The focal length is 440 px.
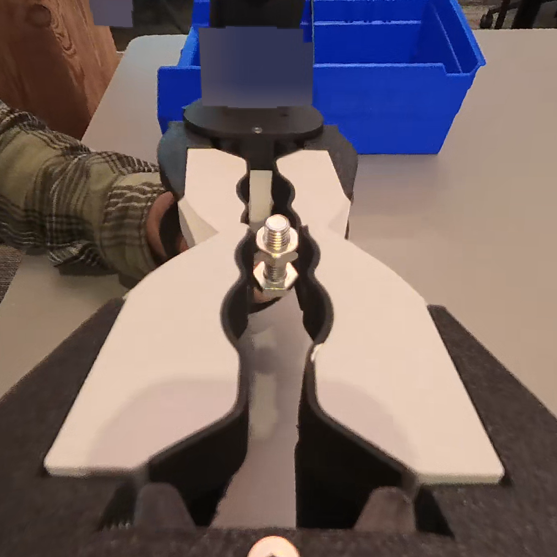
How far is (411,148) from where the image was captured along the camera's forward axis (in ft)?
1.471

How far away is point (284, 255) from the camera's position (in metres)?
0.137

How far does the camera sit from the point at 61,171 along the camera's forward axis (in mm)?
347

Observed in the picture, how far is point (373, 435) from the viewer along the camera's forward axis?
69 mm

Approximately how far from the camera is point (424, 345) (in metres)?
0.085

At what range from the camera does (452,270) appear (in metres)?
0.367

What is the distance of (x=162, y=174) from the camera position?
19.3cm

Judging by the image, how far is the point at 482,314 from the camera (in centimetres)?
34.0

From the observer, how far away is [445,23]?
454mm
